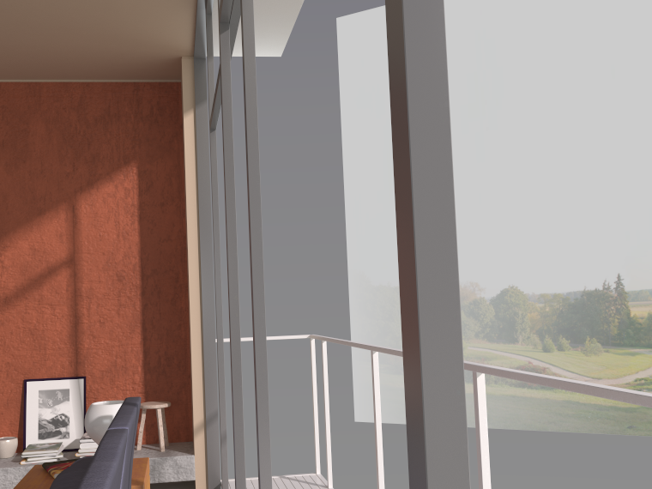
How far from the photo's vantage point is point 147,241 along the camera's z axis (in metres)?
5.96

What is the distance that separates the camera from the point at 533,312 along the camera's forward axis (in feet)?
69.0

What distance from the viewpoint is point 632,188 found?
2002 cm

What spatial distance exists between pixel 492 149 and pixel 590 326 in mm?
5518

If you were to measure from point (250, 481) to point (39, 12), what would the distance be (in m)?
3.41

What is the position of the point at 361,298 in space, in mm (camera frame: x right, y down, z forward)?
(1088, 1680, 23493)

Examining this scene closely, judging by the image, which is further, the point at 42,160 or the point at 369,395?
the point at 369,395

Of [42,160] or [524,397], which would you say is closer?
[42,160]

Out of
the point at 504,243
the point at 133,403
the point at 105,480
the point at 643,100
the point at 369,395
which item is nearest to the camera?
the point at 105,480

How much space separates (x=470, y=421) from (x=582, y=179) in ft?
24.0

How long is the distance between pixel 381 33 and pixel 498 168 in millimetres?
5703

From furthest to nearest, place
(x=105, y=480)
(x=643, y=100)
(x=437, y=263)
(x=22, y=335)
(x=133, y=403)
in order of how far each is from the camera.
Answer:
(x=643, y=100) → (x=22, y=335) → (x=133, y=403) → (x=105, y=480) → (x=437, y=263)

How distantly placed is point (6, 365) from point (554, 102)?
59.9ft

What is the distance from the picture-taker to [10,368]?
18.6ft

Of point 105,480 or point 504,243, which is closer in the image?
point 105,480

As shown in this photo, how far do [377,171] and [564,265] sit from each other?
6.20 m

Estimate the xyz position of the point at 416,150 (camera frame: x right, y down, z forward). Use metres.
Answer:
(0.07, -0.08, 0.63)

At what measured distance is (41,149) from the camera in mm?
5859

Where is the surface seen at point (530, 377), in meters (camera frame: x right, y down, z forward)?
(0.56, 0.37, 2.13)

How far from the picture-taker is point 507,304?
70.1 ft

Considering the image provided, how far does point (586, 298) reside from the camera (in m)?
20.4

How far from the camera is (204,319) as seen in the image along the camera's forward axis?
5.40 m

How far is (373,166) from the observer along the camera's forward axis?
2352 centimetres
